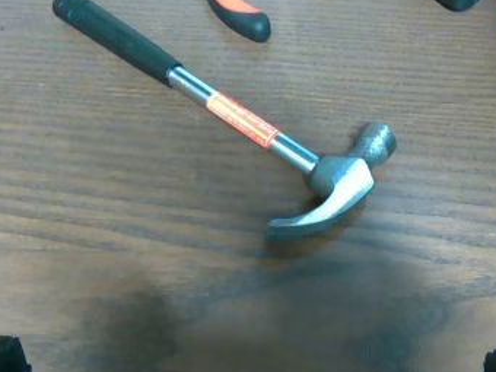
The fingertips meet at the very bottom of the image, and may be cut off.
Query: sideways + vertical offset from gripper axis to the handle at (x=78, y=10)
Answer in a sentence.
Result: Move 0.090 m left and 0.054 m up.
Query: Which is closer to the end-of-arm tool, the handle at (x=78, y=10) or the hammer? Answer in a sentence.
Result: It's the hammer that's closer.
